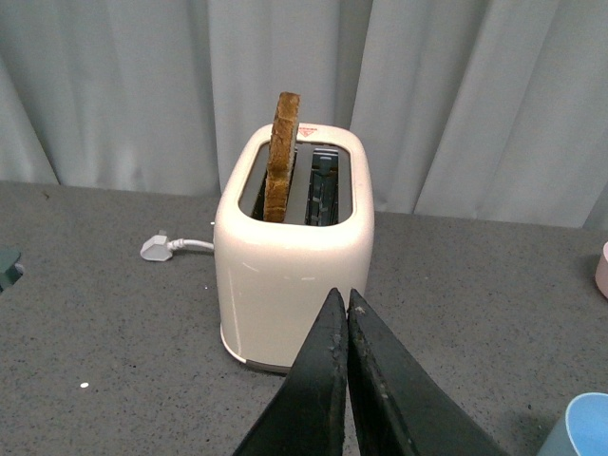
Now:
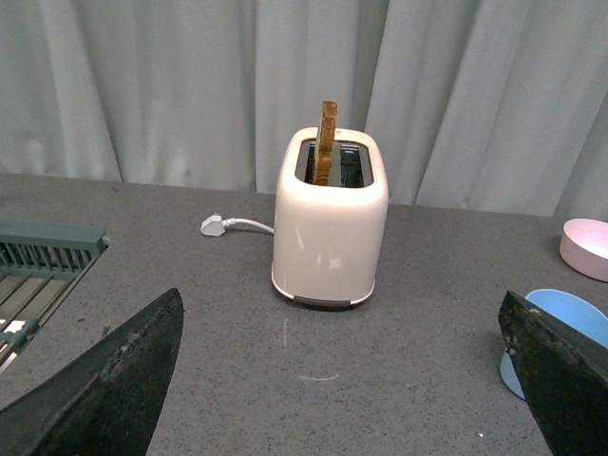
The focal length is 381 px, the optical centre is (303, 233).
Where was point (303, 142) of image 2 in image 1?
[262, 146]
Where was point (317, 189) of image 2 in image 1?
[269, 228]
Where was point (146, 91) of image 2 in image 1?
[74, 73]
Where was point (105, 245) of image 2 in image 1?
[20, 274]
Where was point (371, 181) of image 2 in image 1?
[349, 212]
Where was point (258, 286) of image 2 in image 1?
[205, 337]
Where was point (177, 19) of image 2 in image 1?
out of view
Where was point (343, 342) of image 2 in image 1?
hidden
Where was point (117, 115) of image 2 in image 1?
[42, 103]
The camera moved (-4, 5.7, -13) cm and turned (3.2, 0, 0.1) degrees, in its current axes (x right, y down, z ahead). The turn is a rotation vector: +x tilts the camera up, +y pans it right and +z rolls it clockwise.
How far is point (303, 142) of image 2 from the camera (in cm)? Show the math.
Same point in image 1: (262, 146)
Lens distortion: small
Without the rotation = (262, 146) rotated by (-3.2, 0, -0.1) degrees = (262, 168)
Parallax in x = 262 - 303 = -41 px
Pixels from centre = 262 - 303 = -41 px
Depth = (focal length * move right - pixels from centre * move ahead) / parallax = (381 * (-4) - (-41) * (-13)) / (-41) = (-1524 - 533) / (-41) = -2057 / (-41) = 50.2 cm
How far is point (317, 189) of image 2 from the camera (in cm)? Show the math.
Same point in image 1: (269, 228)
Lens distortion: small
Without the rotation = (269, 228) rotated by (-3.2, 0, -0.1) degrees = (269, 249)
Parallax in y = 249 - 189 = 60 px
Pixels from centre = 249 - 233 = 16 px
Depth = (focal length * move down - pixels from centre * move ahead) / parallax = (381 * 5.7 - 16 * (-13)) / 60 = (2171.7 - (-208)) / 60 = 2379.7 / 60 = 39.7 cm
